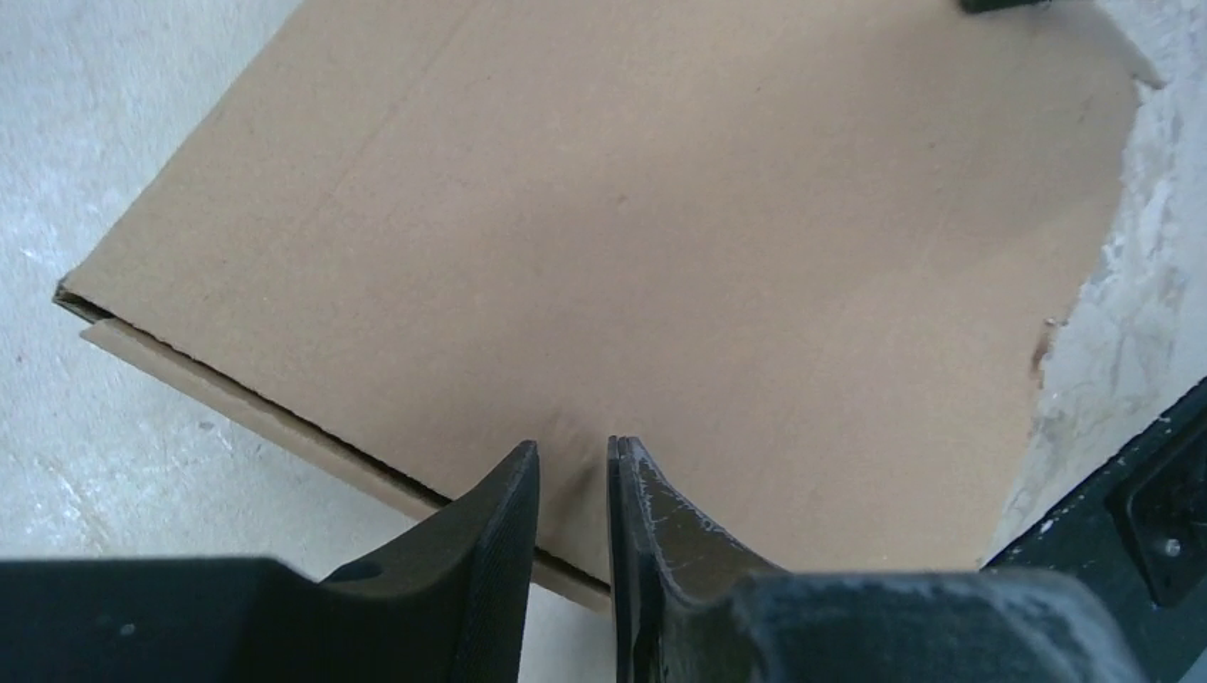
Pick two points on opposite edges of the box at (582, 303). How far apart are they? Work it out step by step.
Actual size ≈ 29.0 cm
Edges: (61, 303), (1071, 303)
Apparent size = 1071 - 61 = 1010 px
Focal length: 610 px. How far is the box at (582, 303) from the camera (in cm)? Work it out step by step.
Distance = focal length · actual size / apparent size = 610 · 29.0 / 1010 = 17.5 cm
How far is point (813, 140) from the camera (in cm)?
18.6
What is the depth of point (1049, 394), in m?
0.31
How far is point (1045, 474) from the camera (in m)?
0.31
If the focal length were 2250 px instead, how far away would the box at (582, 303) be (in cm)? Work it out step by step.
Distance = focal length · actual size / apparent size = 2250 · 29.0 / 1010 = 64.6 cm
